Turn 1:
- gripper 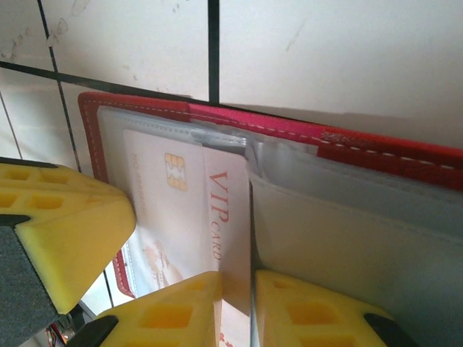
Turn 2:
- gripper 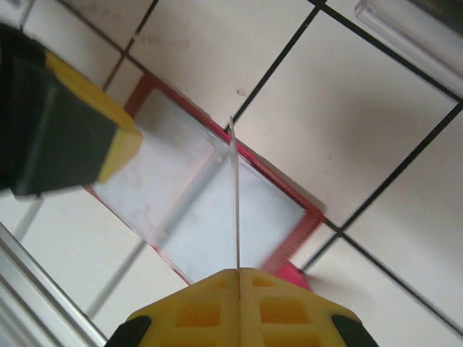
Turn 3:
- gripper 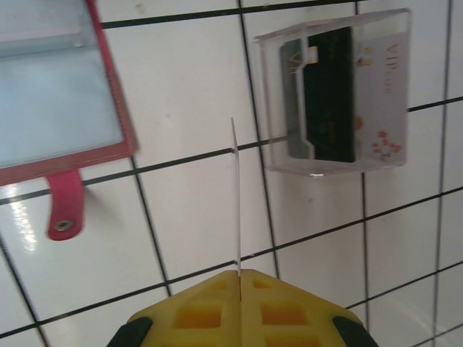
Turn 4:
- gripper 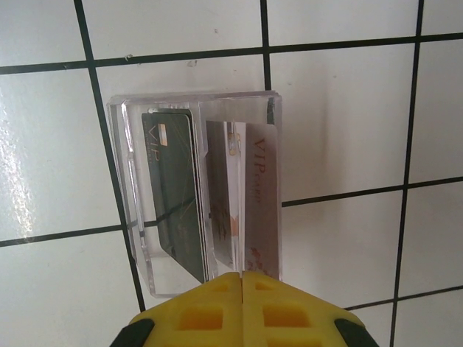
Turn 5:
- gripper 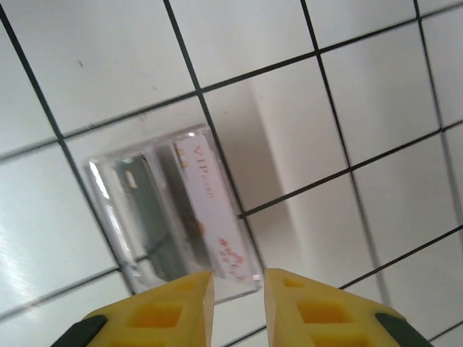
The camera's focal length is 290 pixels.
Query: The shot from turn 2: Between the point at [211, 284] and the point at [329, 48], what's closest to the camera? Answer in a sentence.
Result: Comparing the point at [211, 284] and the point at [329, 48], the smaller distance from the camera belongs to the point at [211, 284].
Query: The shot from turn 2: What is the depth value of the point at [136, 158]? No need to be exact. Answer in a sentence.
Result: From the look of it, the point at [136, 158] is 8 inches from the camera.
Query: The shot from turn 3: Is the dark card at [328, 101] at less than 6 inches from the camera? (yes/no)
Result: no
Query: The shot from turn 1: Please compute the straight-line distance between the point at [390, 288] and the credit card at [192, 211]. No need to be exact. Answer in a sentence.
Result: A string stretched from the point at [390, 288] to the credit card at [192, 211] would measure 2 inches.
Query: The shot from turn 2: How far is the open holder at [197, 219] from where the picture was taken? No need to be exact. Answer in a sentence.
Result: The image puts the open holder at [197, 219] at a depth of 8 inches.
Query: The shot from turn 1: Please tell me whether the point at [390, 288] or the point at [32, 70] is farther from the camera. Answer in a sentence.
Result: Between the point at [390, 288] and the point at [32, 70], the more distant from the lens is the point at [32, 70].
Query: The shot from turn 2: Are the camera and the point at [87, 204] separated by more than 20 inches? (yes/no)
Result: no
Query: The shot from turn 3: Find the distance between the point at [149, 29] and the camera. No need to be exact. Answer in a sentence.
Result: The range from the camera to the point at [149, 29] is 8 inches.
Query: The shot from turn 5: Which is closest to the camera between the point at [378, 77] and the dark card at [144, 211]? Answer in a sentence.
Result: Of the point at [378, 77] and the dark card at [144, 211], the lower depth value goes to the dark card at [144, 211].
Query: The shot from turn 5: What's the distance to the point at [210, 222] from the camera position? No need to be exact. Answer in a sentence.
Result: The z-distance from the camera to the point at [210, 222] is 7 inches.
